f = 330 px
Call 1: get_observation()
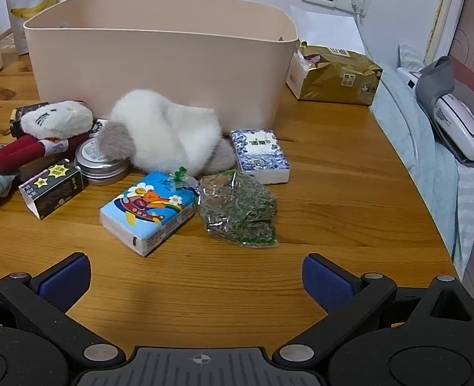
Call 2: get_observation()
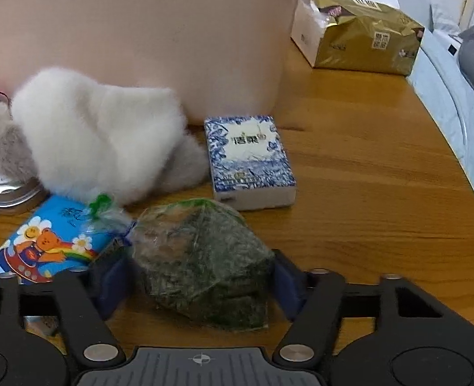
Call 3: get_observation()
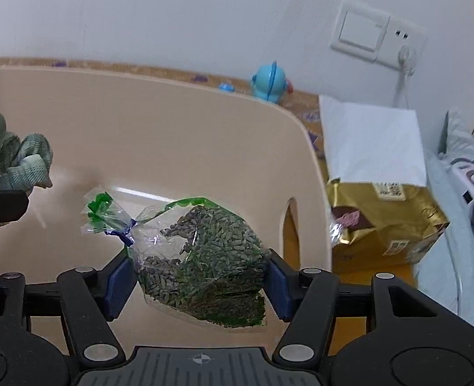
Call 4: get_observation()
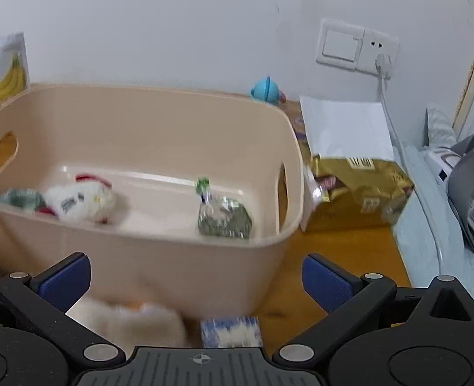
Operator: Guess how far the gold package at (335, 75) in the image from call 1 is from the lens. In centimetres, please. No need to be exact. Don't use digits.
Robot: Forty-three centimetres.
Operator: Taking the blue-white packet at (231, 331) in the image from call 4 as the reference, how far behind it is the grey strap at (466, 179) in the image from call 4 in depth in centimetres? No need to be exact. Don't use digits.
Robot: Twenty centimetres.
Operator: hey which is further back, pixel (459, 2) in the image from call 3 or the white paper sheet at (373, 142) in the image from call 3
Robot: Pixel (459, 2) in the image from call 3.
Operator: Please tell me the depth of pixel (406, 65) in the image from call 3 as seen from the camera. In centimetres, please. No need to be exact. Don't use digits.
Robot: Forty-nine centimetres.
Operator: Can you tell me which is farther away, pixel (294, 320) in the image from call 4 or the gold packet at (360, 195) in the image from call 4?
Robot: The gold packet at (360, 195) in the image from call 4.
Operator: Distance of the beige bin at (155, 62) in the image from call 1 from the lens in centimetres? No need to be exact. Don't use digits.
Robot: Twenty-eight centimetres.
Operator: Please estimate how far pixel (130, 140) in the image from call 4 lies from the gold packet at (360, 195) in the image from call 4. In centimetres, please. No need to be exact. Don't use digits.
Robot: Twenty-six centimetres.
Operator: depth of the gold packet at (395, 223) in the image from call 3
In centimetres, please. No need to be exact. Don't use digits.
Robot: Twenty-five centimetres.
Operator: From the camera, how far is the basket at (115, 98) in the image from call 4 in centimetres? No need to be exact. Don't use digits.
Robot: Thirty-four centimetres.
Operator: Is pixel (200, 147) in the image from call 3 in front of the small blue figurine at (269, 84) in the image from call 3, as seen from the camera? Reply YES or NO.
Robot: YES.
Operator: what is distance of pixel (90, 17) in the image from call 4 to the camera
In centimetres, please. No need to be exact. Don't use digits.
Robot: Fifty-three centimetres.
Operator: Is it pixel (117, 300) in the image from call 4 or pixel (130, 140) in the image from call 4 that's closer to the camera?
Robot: Pixel (117, 300) in the image from call 4.
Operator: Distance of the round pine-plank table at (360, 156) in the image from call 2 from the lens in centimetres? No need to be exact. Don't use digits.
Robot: Twenty-three centimetres.
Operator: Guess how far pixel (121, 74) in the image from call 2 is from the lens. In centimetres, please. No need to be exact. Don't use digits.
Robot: Nineteen centimetres.
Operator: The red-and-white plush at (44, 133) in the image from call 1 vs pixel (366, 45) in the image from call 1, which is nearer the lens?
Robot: The red-and-white plush at (44, 133) in the image from call 1.
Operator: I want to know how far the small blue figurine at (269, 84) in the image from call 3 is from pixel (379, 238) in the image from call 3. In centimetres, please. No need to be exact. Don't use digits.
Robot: Twenty-seven centimetres.
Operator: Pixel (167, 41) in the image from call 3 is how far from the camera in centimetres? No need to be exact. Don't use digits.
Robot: Forty-nine centimetres.
